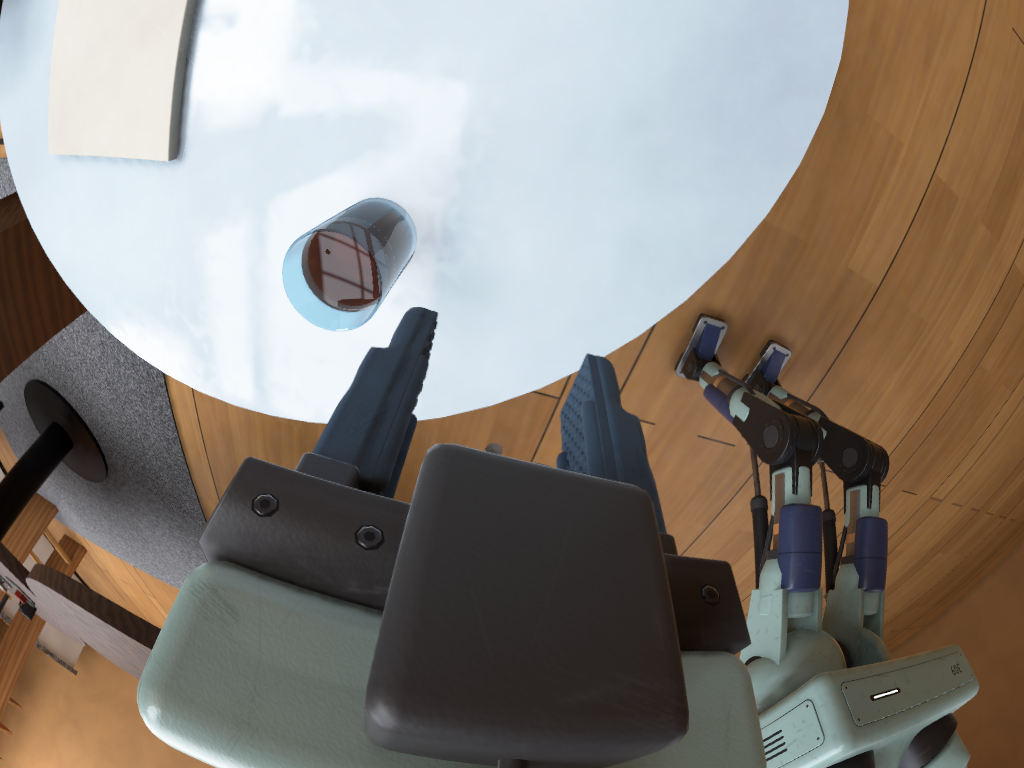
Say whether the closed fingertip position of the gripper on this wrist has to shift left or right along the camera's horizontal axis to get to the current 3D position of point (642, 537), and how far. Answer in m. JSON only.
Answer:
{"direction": "right", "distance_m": 0.019}

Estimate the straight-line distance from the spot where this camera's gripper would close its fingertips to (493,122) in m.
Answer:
0.230

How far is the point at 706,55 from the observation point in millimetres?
250

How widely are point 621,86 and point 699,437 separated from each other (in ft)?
3.338

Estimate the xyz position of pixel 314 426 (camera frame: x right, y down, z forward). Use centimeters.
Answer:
(-55.3, 11.9, 118.6)

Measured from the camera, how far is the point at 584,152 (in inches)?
11.97

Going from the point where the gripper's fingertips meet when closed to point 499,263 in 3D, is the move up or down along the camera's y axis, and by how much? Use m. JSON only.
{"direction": "up", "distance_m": 0.091}

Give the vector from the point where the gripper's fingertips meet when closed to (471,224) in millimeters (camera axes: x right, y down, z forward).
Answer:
(-29, -119, 184)

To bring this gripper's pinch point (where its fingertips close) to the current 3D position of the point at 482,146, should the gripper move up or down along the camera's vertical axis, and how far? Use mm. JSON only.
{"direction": "up", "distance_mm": 170}

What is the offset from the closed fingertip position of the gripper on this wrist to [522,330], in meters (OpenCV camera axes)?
(0.012, -0.040, 0.237)

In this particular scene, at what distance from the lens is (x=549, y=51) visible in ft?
0.857

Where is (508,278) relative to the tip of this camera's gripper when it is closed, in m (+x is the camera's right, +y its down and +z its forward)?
(0.000, -0.080, 0.209)

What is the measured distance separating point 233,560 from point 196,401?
57.32 inches

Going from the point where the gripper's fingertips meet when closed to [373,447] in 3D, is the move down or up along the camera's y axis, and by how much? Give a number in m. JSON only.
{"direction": "down", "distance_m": 0.020}

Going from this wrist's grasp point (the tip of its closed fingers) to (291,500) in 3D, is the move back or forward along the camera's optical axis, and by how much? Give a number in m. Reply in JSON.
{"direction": "back", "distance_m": 0.093}

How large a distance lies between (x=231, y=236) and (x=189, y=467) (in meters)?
1.445

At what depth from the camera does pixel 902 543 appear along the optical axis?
1.454m

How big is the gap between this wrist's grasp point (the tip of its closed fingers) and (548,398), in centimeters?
92.9

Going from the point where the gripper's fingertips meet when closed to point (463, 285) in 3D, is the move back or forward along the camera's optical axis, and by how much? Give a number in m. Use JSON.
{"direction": "forward", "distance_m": 0.215}

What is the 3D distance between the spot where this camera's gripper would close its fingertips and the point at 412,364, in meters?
0.045
